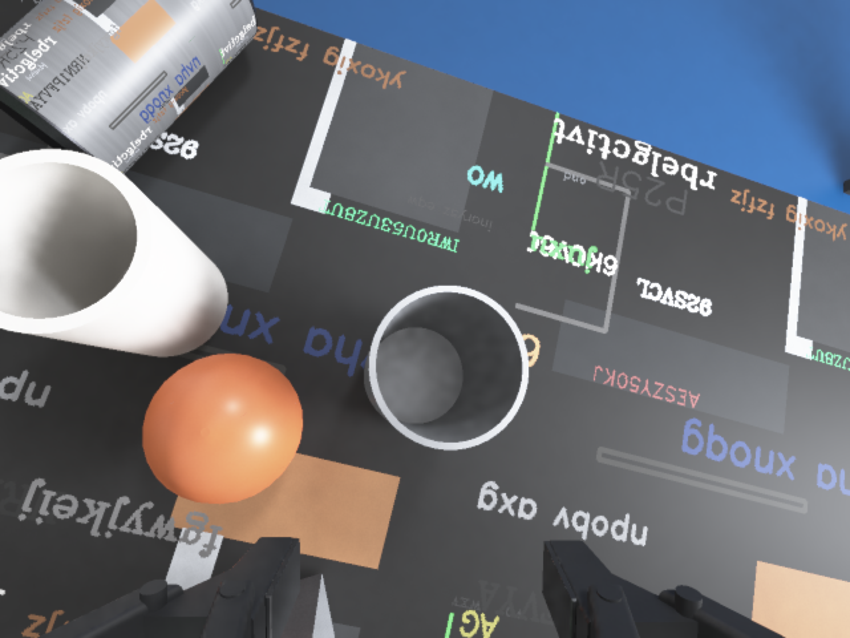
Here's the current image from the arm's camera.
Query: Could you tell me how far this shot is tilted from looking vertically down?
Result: 13°
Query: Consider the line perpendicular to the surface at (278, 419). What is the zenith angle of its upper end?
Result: 51°
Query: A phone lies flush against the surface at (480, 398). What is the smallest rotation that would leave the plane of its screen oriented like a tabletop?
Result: 89°
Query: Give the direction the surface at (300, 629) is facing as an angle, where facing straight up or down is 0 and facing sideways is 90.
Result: 90°
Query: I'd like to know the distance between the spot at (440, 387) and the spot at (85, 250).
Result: 7.2 inches
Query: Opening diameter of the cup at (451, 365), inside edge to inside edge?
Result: 2.2 inches
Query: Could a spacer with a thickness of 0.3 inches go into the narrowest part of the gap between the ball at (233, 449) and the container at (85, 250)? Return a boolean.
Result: True
